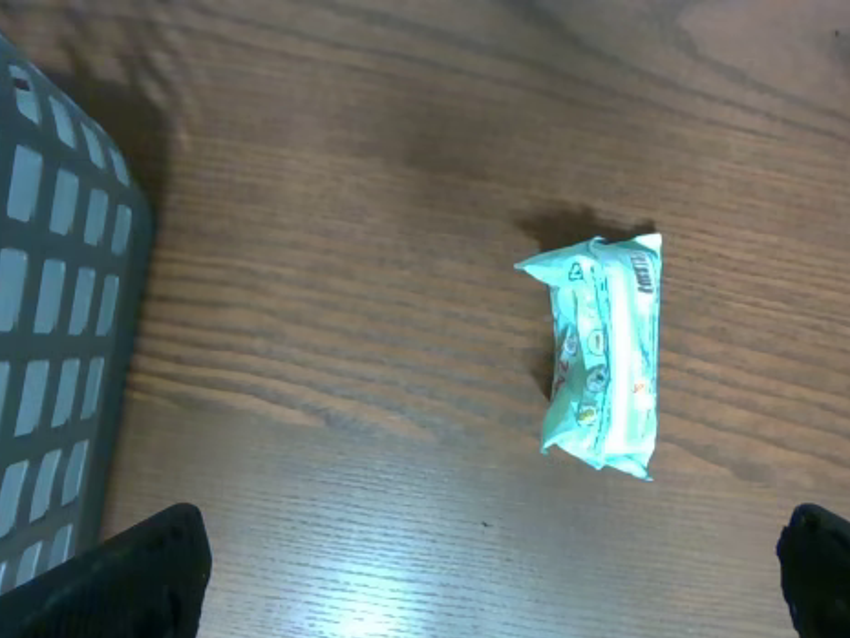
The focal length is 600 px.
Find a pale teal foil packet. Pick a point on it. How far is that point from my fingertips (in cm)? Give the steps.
Where the fingertips would meet: pixel (482, 540), depth ≈ 9.5 cm
Pale teal foil packet: pixel (600, 275), depth ≈ 28.3 cm
Forward = object depth - fingertip depth = 28.3 - 9.5 = 18.8 cm
Right of the fingertips ≈ 5.4 cm
Down from the fingertips ≈ -6.0 cm
Distance = √(forward² + right² + down²) = √(18.8² + 5.4² + (-6.0)²) = 20.5 cm
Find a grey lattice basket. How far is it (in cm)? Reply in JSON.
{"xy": [22, 209], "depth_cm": 18.8}
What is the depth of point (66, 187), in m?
0.21
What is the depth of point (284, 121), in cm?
32.1
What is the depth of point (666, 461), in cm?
32.1
